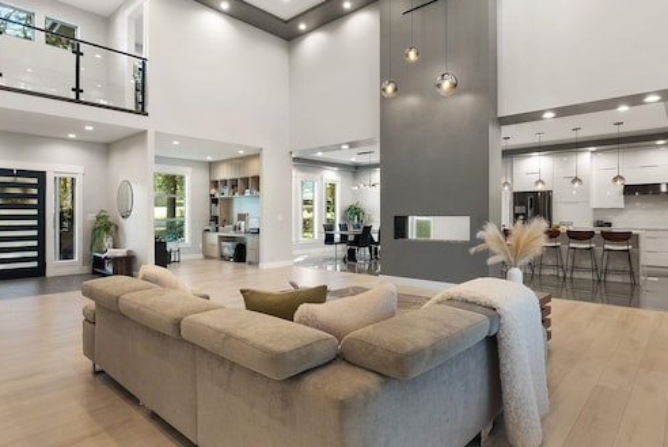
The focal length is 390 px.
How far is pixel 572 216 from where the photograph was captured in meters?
10.3

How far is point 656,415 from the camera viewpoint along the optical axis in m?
2.51

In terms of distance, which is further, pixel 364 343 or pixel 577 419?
pixel 577 419

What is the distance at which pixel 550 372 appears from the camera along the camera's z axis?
10.4ft

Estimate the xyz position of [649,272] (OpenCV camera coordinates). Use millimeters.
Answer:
(6906, 1061, 8624)

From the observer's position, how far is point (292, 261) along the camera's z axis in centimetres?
1028

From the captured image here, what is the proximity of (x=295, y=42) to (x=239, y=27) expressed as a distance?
142 cm

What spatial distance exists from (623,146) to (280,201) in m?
8.42

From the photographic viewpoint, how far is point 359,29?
810cm

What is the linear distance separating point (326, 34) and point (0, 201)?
7.42 meters

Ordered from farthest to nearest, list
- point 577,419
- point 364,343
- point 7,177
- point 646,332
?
point 7,177, point 646,332, point 577,419, point 364,343

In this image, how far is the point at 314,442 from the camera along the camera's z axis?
1423 millimetres

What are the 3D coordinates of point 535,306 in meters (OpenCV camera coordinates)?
(1.28, 0.52, 2.51)

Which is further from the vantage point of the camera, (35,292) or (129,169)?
(129,169)

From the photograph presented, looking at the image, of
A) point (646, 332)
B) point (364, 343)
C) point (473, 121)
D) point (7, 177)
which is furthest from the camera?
point (7, 177)

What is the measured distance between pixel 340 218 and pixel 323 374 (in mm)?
13118

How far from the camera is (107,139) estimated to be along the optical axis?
8333mm

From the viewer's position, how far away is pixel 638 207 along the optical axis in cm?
956

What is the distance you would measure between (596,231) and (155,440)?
26.4 ft

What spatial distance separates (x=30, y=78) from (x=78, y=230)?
10.8ft

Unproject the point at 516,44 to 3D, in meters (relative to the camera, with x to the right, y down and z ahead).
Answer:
(2.84, -2.79, 6.06)

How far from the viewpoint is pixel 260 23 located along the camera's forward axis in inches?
349
